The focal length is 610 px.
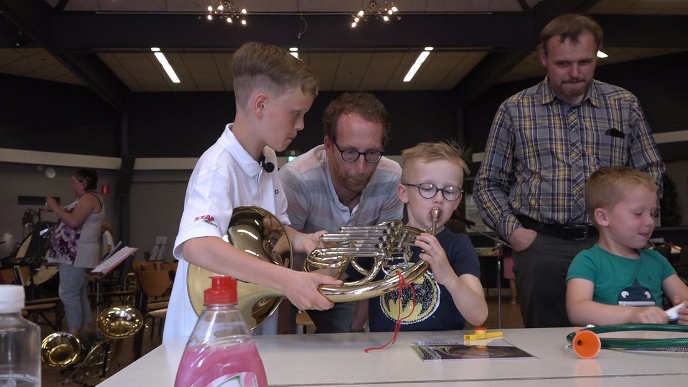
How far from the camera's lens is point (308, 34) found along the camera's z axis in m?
9.35

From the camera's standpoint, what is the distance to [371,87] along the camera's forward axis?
14.6 m

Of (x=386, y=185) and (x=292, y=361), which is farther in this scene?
(x=386, y=185)

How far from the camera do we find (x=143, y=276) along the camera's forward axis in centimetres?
574

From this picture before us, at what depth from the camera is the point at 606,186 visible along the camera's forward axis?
2.09m

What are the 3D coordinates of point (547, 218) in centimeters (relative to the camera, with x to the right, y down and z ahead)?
(83, 10, 248)

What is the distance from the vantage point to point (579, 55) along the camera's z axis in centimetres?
239

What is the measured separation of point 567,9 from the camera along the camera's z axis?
8.31 m

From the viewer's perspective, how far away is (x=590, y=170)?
248cm

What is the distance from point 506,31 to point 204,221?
8.82 m

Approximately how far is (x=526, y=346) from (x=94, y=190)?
19.1 feet

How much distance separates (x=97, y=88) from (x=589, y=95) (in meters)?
11.7

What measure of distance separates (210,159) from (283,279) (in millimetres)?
476

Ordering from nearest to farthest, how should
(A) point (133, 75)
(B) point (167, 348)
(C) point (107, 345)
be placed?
(B) point (167, 348), (C) point (107, 345), (A) point (133, 75)

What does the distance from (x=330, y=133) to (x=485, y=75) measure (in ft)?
34.5

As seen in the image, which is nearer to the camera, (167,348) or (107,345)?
(167,348)

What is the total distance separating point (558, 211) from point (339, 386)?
1.66 metres

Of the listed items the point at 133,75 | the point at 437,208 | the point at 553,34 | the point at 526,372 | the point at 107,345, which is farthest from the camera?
the point at 133,75

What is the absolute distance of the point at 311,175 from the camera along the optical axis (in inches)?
98.5

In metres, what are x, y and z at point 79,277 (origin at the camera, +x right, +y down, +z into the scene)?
(-2.63, 0.83, 6.07)

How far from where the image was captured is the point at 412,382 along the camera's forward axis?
1.10 metres

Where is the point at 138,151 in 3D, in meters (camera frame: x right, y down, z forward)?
(-5.04, -1.03, 14.93)

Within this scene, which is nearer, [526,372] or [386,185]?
[526,372]
